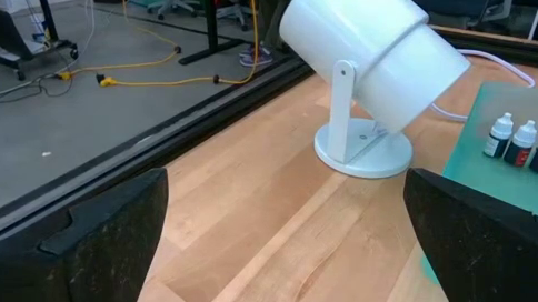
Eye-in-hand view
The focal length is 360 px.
### Which is the shorter reach from the fingertips, the white cylinder at column 350, row 20 or the tiny white-capped bottle at column 501, row 131?
white cylinder

